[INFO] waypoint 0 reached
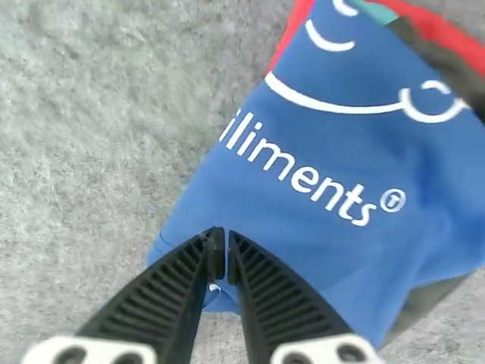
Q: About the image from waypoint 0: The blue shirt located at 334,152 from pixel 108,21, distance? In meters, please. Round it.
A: approx. 0.15 metres
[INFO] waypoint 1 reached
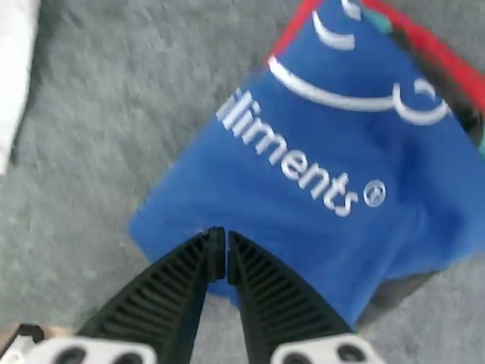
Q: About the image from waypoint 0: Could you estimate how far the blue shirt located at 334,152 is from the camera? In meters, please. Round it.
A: approx. 0.16 metres
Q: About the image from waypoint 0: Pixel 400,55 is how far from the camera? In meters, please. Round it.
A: approx. 0.13 metres
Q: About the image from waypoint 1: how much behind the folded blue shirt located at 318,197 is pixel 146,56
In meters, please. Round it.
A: approx. 0.03 metres
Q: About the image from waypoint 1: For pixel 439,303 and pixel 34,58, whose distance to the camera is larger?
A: pixel 439,303
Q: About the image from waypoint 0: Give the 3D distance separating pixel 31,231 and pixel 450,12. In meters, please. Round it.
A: approx. 0.31 metres
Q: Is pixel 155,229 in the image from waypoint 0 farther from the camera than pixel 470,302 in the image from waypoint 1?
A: no
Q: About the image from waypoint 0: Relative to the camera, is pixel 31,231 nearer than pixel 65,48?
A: no
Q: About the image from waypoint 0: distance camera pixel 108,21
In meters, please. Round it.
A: approx. 0.20 metres
